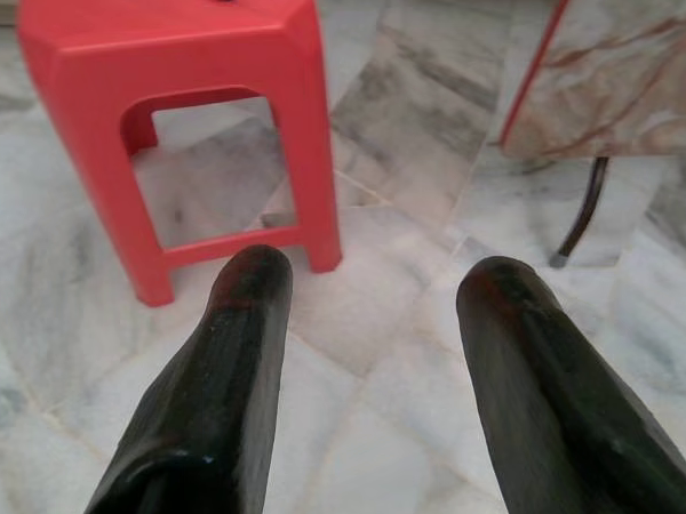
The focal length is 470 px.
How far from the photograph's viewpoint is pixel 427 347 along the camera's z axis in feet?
2.50

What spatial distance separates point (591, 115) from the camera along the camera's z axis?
1.920 ft

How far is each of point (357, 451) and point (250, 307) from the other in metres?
0.67

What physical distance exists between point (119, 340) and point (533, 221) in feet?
2.50

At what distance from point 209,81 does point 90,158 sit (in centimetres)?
15.6

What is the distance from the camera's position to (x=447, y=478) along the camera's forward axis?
2.193 ft

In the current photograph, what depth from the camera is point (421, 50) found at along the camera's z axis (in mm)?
1117

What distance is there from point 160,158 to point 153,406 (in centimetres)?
93.9

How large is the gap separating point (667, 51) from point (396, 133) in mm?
534

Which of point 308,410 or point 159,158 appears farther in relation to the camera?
point 159,158

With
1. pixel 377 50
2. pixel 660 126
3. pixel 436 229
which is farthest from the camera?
pixel 377 50

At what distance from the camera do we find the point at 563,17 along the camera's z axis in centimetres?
47.1

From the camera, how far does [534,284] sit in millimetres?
87

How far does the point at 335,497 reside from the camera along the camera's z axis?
64.8cm

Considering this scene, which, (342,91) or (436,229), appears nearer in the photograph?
(436,229)

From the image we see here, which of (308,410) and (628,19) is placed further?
(308,410)

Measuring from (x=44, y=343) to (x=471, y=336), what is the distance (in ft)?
2.67

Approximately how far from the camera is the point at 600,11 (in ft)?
1.52

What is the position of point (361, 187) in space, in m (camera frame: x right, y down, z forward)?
(0.036, -0.132, 0.911)

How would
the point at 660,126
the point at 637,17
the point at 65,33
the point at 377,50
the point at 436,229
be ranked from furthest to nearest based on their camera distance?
the point at 377,50 → the point at 436,229 → the point at 660,126 → the point at 637,17 → the point at 65,33

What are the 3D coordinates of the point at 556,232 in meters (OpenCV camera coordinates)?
(0.402, -0.046, 0.887)

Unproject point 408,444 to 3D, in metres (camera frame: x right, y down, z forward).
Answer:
(0.096, 0.277, 0.687)

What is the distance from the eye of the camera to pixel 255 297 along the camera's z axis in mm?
76
